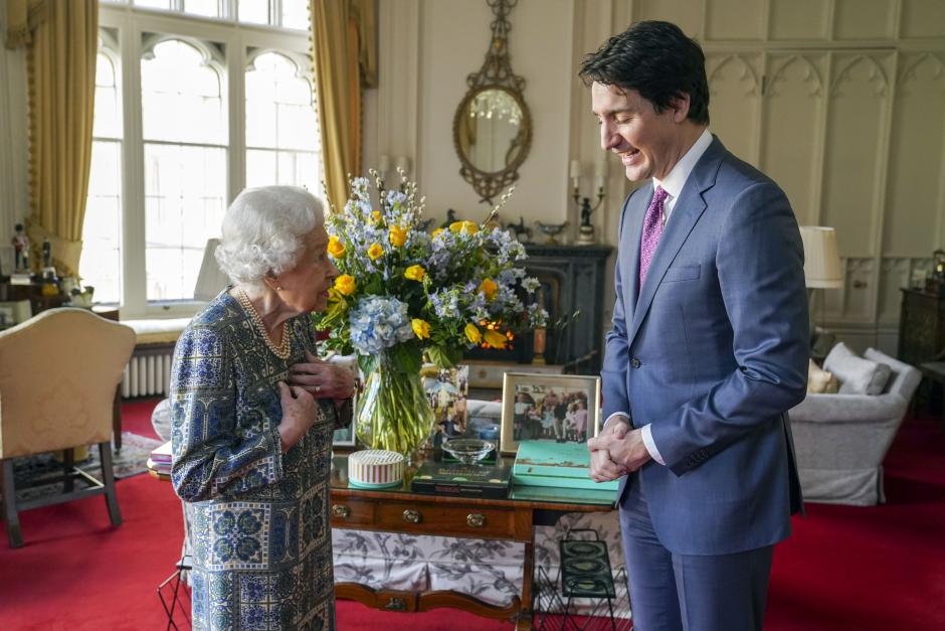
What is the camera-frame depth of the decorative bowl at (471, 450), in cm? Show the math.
Opposite edges: (441, 444), (491, 453)
Physical size across the view ≈ 16.2 cm
Size in pixels = √((491 - 441)² + (453 - 444)²) = 51 px
Focal length ≈ 770 px
Depth = focal length · physical size / size in pixels = 770 · 16.2 / 51 = 244.6 cm
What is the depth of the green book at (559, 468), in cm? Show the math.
Opposite edges: (512, 473), (619, 479)
Physical size across the view ≈ 31.8 cm
Size in pixels = √((619 - 512)² + (479 - 473)²) = 107 px
Depth = focal length · physical size / size in pixels = 770 · 31.8 / 107 = 228.8 cm
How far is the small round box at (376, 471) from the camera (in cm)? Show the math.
Opposite edges: (347, 468), (405, 468)
Physical size across the view ≈ 17.0 cm
Size in pixels = 405 - 347 = 58 px
Depth = focal length · physical size / size in pixels = 770 · 17.0 / 58 = 225.7 cm
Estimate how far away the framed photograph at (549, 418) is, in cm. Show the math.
Opposite edges: (500, 413), (600, 413)
Physical size across the view ≈ 32.8 cm
Size in pixels = 600 - 500 = 100 px
Depth = focal length · physical size / size in pixels = 770 · 32.8 / 100 = 252.6 cm
